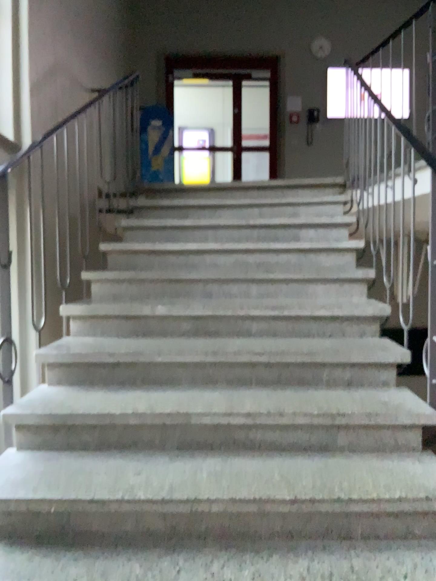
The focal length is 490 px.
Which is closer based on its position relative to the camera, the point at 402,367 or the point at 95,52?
the point at 402,367

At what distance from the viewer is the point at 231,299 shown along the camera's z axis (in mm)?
2533

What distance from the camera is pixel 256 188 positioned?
147 inches

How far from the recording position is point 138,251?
306 centimetres

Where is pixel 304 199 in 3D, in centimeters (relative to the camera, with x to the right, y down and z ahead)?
(64, -62, 354)

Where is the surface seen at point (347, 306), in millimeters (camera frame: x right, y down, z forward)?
(649, 111, 2414)

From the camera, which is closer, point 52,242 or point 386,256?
point 386,256

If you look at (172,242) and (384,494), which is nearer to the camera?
(384,494)

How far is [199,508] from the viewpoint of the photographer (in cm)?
153

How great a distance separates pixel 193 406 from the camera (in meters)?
1.86

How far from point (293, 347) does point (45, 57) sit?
2.35 metres

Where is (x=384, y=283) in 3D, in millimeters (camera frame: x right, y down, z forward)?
(794, -2, 2309)

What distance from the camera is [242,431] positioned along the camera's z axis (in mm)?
1833

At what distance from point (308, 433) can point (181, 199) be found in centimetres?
227

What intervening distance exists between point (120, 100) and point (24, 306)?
1913 millimetres

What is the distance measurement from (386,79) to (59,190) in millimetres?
2408

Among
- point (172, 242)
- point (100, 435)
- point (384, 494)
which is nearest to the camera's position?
point (384, 494)

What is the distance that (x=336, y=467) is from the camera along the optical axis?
5.46 feet

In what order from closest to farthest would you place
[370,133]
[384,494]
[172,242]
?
1. [384,494]
2. [370,133]
3. [172,242]

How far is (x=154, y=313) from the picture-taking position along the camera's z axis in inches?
96.1

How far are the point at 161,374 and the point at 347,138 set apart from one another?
1.84m

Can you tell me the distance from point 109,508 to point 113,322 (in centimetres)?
104

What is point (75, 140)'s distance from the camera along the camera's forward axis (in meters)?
3.15
